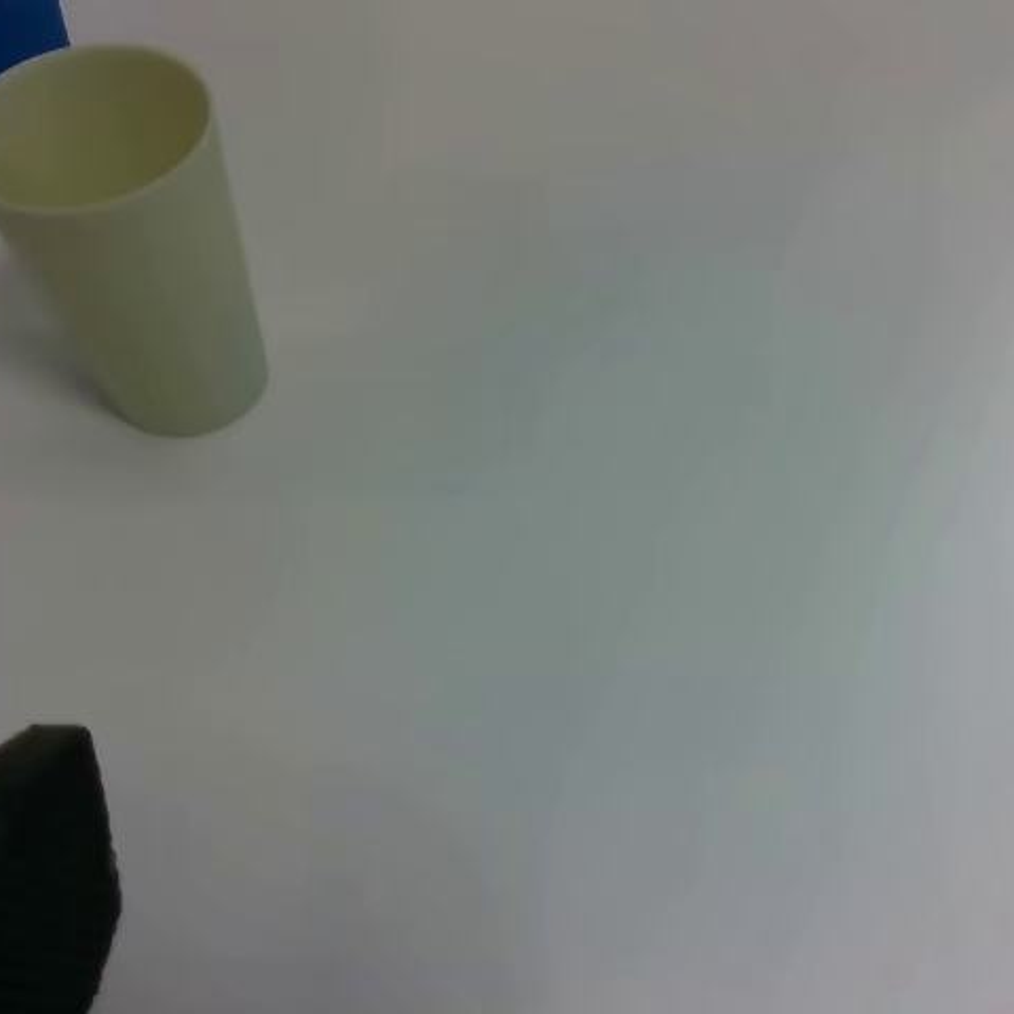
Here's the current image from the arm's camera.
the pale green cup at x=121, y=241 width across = 63 mm.
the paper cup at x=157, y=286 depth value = 388 mm.
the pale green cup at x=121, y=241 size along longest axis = 130 mm.
